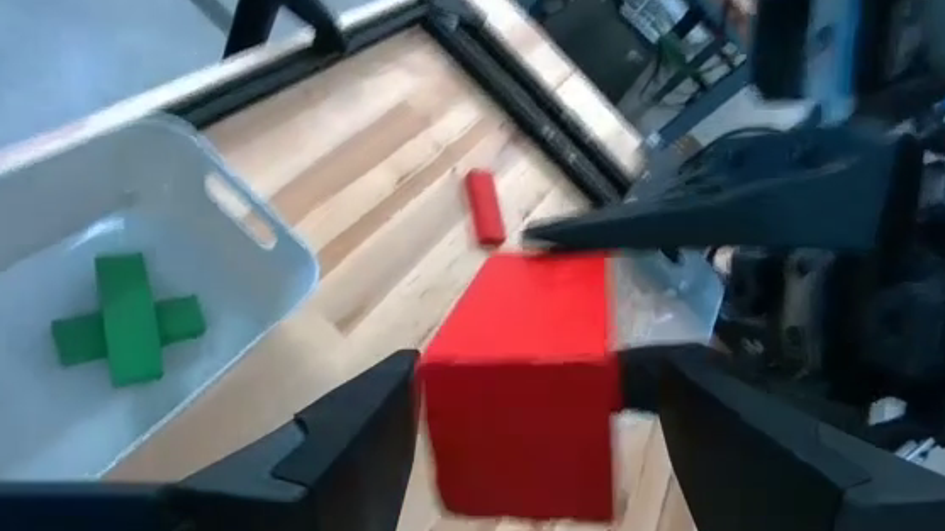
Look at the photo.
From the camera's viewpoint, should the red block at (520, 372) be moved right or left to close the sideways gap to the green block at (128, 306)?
Left.
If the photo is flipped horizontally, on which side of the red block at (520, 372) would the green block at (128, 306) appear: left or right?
Right.
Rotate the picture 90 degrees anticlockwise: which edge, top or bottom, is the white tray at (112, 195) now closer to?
Bottom.
